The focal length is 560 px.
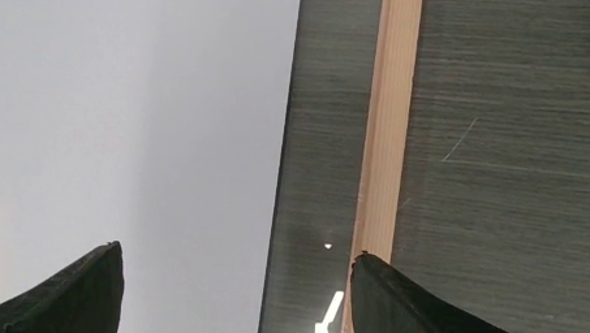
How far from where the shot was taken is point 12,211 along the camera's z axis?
31.2 centimetres

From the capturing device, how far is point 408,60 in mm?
304

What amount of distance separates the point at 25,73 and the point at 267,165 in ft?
0.546

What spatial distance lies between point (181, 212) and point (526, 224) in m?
0.182

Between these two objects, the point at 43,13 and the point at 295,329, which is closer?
the point at 295,329

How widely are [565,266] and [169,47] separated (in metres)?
0.242

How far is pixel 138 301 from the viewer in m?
0.314

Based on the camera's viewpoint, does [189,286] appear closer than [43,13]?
Yes

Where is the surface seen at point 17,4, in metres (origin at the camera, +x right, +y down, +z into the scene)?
(-0.175, -0.103, 0.345)

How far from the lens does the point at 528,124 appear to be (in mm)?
296

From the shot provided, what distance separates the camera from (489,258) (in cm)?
29.1

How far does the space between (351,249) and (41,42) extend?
0.229 meters

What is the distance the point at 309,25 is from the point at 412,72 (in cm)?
6.3

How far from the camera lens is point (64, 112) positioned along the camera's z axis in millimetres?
336

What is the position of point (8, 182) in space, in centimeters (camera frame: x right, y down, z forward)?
(-16.6, 0.9, 31.1)

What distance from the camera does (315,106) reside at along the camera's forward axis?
0.313 meters

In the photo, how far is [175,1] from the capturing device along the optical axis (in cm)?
33.3

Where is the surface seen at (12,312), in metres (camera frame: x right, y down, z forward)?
(-0.049, 0.026, 0.093)

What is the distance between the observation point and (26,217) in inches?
12.56

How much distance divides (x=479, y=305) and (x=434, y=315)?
0.206 metres

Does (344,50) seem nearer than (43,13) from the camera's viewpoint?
Yes
